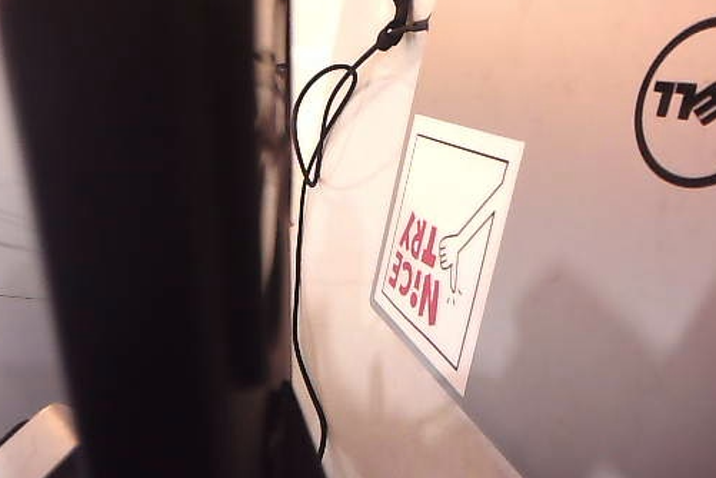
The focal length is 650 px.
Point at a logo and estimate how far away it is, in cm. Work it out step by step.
Position in the image: (695, 120)
Opposite edges: (695, 25), (695, 186)
Span in pixels = 186 - 25 = 161 px
Real span ≈ 3.9 cm
Depth = focal length · real span / span in pixels = 650 · 3.9 / 161 = 15.7 cm
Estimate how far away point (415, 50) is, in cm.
36.9
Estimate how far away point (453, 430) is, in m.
0.26
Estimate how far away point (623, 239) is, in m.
0.17
